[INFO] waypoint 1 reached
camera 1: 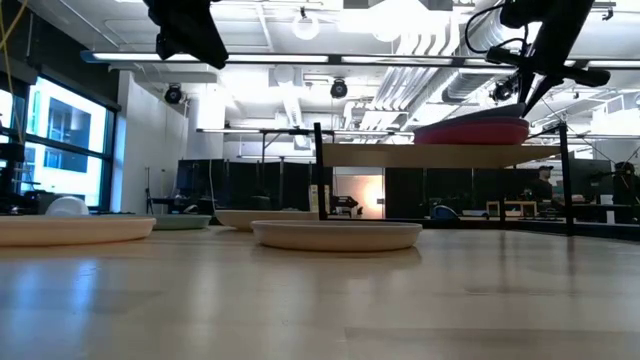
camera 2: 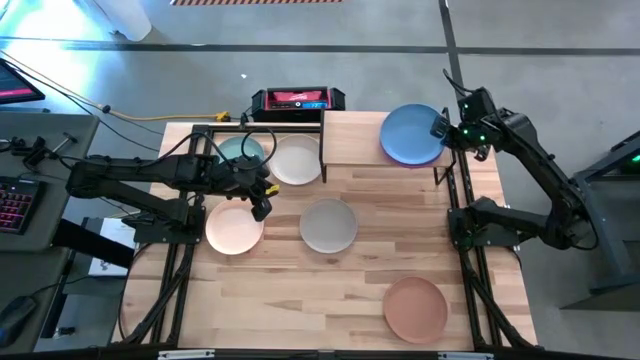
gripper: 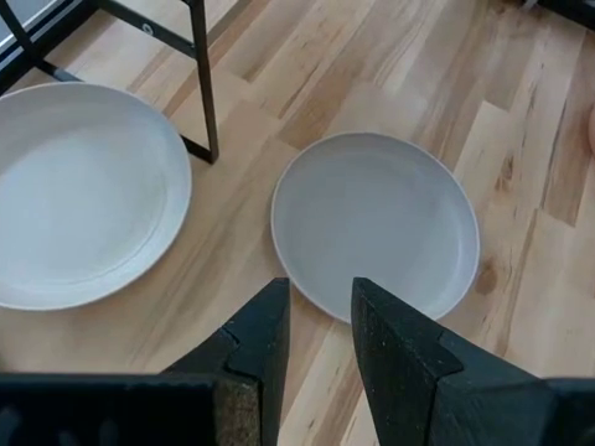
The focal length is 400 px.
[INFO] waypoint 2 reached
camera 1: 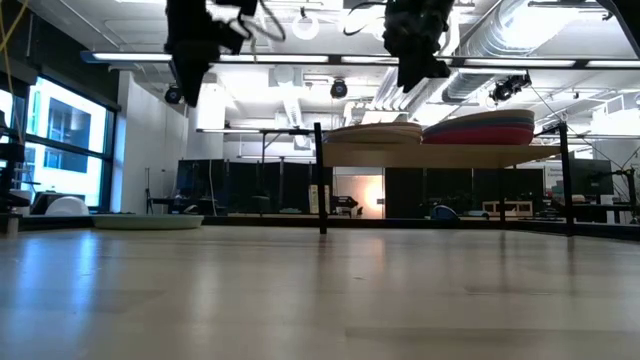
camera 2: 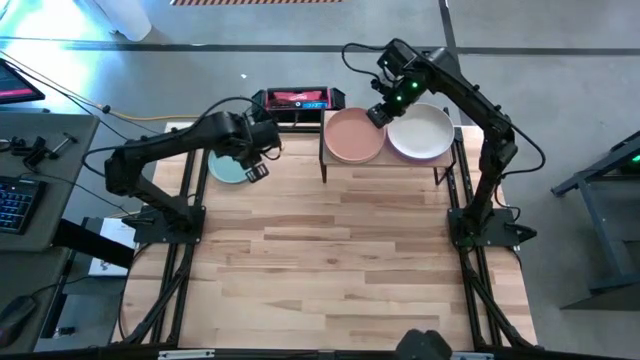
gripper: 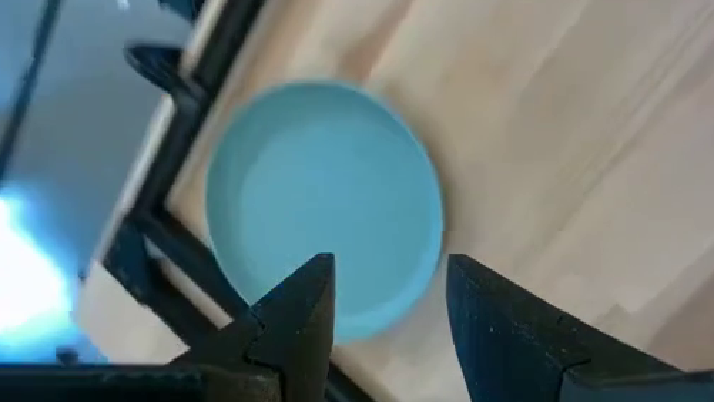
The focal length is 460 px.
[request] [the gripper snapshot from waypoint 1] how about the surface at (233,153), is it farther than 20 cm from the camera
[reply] yep
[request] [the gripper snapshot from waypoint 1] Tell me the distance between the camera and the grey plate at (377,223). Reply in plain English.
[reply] The distance between the lens and the grey plate at (377,223) is 37.3 cm.
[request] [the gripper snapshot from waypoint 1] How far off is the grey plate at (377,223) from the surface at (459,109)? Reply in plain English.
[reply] Measured point to point, the surface at (459,109) and the grey plate at (377,223) are 17.9 cm apart.
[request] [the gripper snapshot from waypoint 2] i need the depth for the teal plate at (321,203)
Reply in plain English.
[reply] The camera sees the teal plate at (321,203) at a depth of 34.4 cm.
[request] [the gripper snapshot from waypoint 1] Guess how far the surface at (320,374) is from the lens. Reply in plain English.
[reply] Measured from the camera, the surface at (320,374) is 31.5 cm away.
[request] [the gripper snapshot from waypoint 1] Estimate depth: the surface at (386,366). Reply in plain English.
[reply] The distance from the camera to the surface at (386,366) comes out to 8.0 cm.
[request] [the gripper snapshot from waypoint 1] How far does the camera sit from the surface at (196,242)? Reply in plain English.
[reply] The picture puts the surface at (196,242) at a depth of 34.1 cm.
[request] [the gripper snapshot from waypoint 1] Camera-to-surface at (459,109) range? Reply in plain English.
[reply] The camera sees the surface at (459,109) at a depth of 44.6 cm.
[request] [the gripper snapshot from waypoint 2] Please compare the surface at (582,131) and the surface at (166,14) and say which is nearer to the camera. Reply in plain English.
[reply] In the depth comparison of the surface at (582,131) and the surface at (166,14), the closer one is the surface at (582,131).
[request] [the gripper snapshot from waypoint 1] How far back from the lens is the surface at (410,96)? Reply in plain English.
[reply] The surface at (410,96) appears at a camera distance of 44.3 cm.
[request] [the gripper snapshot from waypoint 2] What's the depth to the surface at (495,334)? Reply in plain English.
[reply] The distance between the lens and the surface at (495,334) is 7.9 cm.
